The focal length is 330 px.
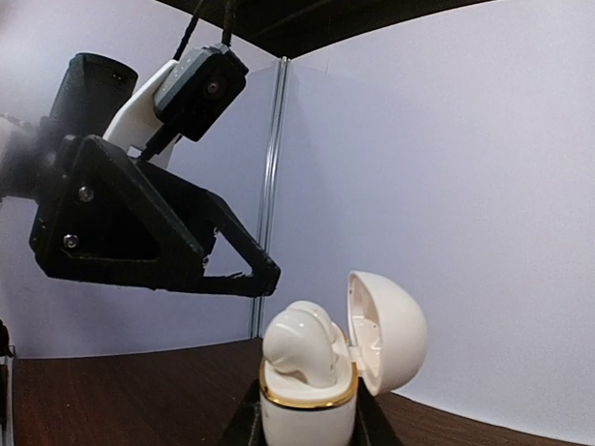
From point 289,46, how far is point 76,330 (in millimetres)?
3363

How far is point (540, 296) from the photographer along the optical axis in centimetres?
48.8

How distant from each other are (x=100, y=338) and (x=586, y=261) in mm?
1066

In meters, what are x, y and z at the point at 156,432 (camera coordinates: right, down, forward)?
(-0.222, 0.330, 0.410)

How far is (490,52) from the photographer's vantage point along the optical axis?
0.573 metres

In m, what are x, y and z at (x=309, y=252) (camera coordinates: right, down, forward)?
(0.032, 0.081, 0.912)

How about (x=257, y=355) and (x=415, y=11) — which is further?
(x=415, y=11)

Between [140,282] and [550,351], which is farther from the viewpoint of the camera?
[550,351]

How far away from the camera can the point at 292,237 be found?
965 millimetres

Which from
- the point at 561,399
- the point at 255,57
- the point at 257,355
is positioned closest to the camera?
the point at 561,399

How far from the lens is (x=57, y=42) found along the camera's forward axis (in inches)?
21.48

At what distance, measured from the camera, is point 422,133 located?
697mm

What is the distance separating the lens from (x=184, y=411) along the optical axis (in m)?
0.494

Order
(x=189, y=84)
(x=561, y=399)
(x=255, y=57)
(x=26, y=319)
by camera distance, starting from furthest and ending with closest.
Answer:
(x=255, y=57)
(x=26, y=319)
(x=561, y=399)
(x=189, y=84)

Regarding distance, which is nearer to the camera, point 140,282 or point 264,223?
point 140,282

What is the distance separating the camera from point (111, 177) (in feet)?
0.366

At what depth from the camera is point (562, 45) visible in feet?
1.483

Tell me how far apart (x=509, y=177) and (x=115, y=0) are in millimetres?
1018

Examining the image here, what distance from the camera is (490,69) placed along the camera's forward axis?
1.887ft

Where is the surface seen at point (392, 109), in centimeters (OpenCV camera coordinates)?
(23.4, -27.9, 75.6)

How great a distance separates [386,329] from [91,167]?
12.2 cm

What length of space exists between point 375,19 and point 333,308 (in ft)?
9.230

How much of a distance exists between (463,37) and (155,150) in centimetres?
75.7
